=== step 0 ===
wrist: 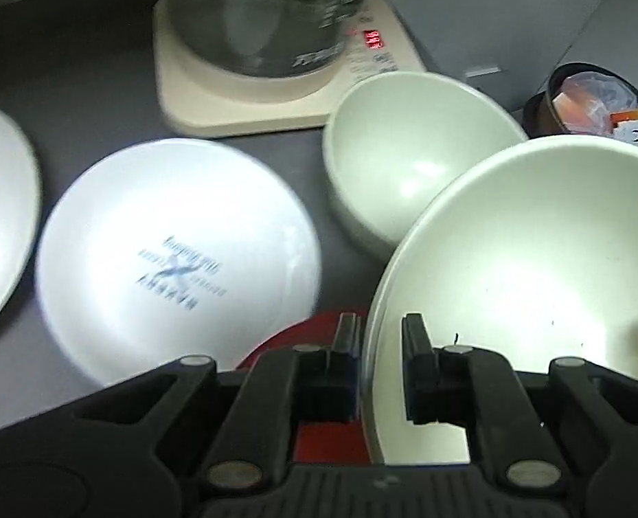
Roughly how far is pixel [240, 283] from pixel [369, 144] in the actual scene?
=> approx 13.4 centimeters
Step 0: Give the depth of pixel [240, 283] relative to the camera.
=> Approximately 32.4 centimeters.
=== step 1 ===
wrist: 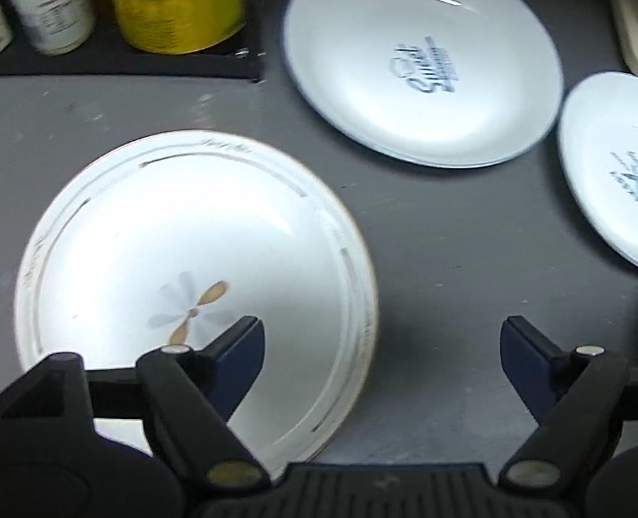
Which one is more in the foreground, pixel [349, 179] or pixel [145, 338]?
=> Pixel [145, 338] is in front.
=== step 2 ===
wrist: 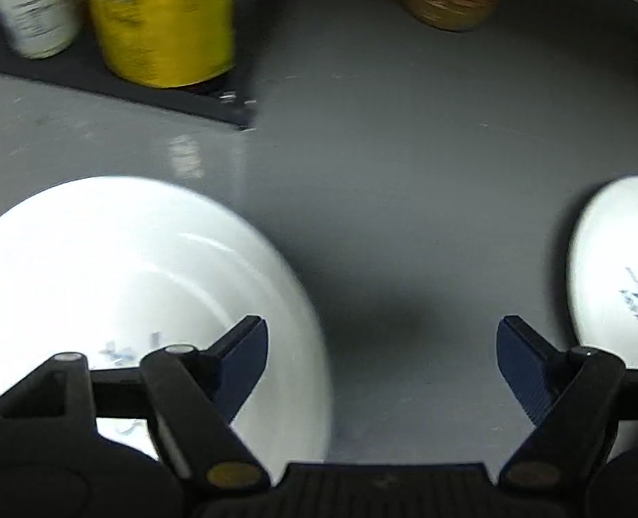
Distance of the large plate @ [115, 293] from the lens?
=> Somewhere near 25.8 centimeters.
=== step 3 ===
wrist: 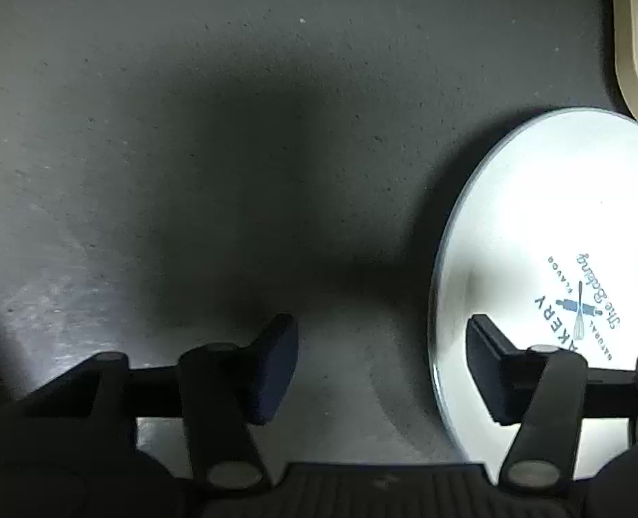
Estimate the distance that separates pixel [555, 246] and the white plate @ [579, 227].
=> I get 1.6 centimeters.
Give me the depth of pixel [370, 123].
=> The camera is 19.6 centimeters from pixel [370, 123].
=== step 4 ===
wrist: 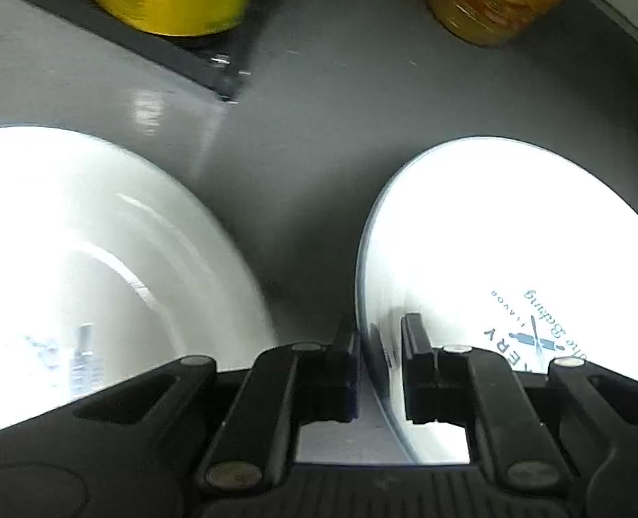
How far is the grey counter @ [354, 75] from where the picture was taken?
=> Roughly 28.7 centimeters from the viewpoint.
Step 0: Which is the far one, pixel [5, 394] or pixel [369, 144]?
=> pixel [369, 144]
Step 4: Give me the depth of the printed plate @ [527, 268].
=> The printed plate @ [527, 268] sits about 19.8 centimeters away.
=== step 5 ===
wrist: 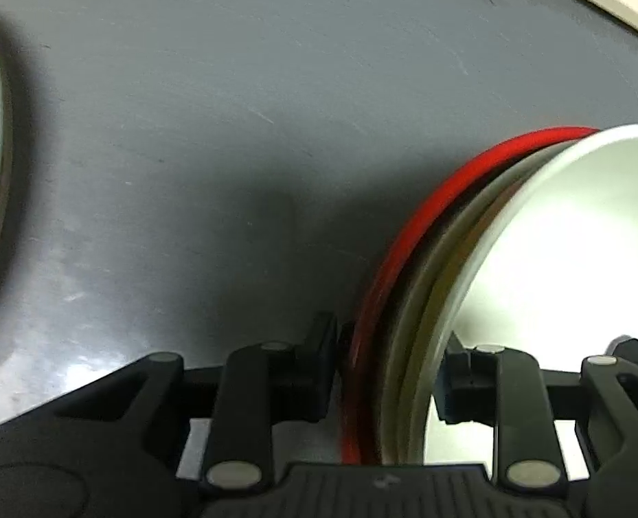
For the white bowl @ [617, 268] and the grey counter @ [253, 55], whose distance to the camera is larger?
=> The more distant is the grey counter.
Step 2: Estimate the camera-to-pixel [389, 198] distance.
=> 30.7 centimeters from the camera.
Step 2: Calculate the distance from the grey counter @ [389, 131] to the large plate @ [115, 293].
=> They're about 19.5 centimeters apart.
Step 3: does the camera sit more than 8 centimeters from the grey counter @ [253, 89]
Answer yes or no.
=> yes
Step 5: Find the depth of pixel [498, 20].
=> 27.1 centimeters, roughly.
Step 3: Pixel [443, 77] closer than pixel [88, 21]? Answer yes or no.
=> no
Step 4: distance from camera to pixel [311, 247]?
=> It's roughly 26.0 centimeters from the lens.
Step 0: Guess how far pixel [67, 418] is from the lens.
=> 7.3 centimeters.
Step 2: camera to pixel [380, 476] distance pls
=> About 6.2 centimeters.
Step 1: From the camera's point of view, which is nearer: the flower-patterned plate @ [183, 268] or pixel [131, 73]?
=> Closer: the flower-patterned plate @ [183, 268]
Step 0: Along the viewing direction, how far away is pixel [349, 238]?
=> Close to 36.3 centimeters.
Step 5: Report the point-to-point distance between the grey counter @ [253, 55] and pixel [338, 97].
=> The distance is about 4.7 centimeters.
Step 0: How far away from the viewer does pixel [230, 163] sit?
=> It's 33.4 centimeters away.
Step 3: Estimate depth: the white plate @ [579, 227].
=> It's about 20.6 centimeters away.
